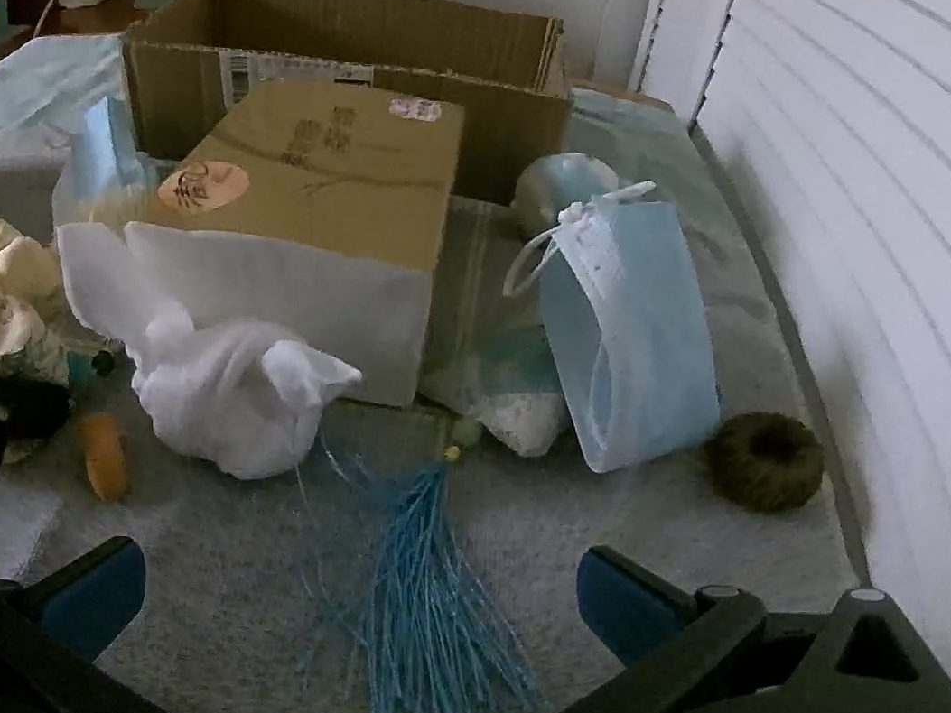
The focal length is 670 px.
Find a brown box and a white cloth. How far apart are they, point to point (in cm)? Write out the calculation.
Brown box: at (198, 52), depth ~ 28.4 cm
White cloth: at (238, 394), depth ~ 18.3 cm
Offset in the image plane ~ 17.0 cm
Depth offset = 28.4 - 18.3 = 10.1 cm
Total distance = sqrt(offset in the image plane**2 + depth offset**2) = sqrt(17.0**2 + 10.1**2) = 19.8 cm
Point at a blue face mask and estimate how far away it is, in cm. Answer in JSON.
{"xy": [620, 300], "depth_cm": 18.7}
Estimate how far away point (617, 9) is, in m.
0.834
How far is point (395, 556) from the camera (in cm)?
18.4
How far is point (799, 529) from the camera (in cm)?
19.6
